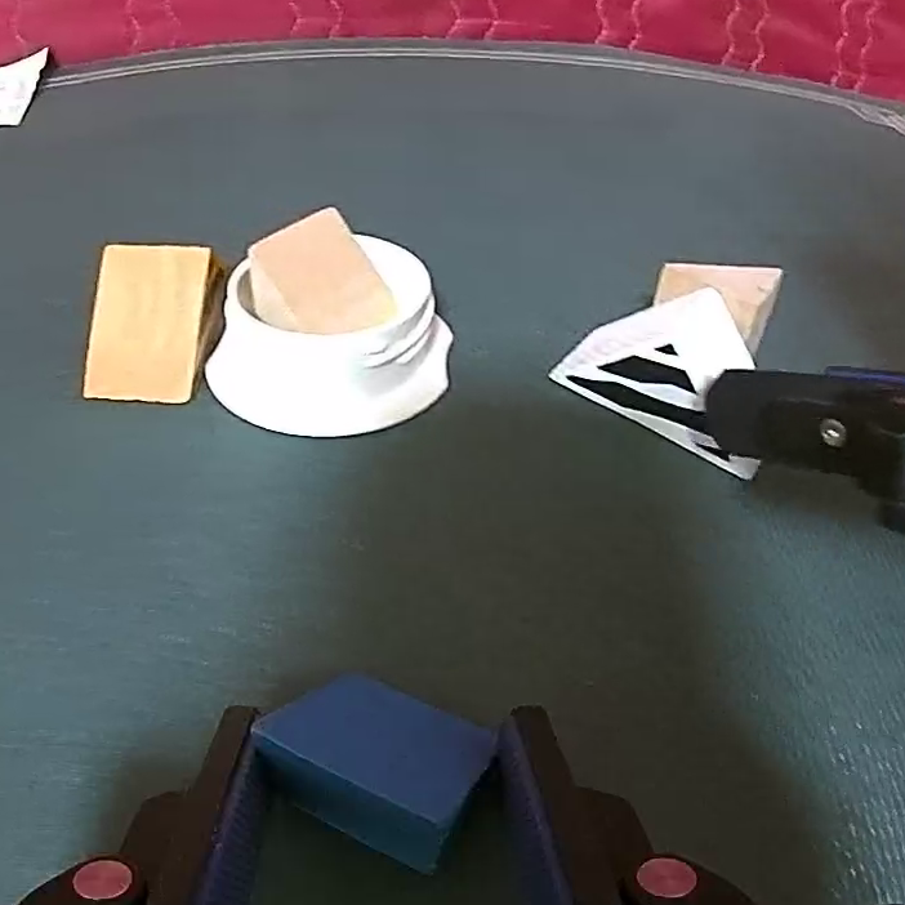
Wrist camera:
Question: To place a cup beside the white jar lid on the side away from the flat wooden block seen at (146, 321), should it go right or left of the white jar lid in the image?
Answer: right

Question: Panning which way, left or right, would be a mistake if you want the flat wooden block seen at (146, 321) centred in the shot?
Answer: right

Question: Suppose the wrist-camera picture is spun 180 degrees. Of the dark blue block seen at (375, 783) or the white jar lid, which ends up closer to the image's bottom?
Answer: the white jar lid

Question: With image rows numbered from the top starting at zero, is the row number of the dark blue block seen at (375, 783) smaller than that of the white jar lid?
Answer: no

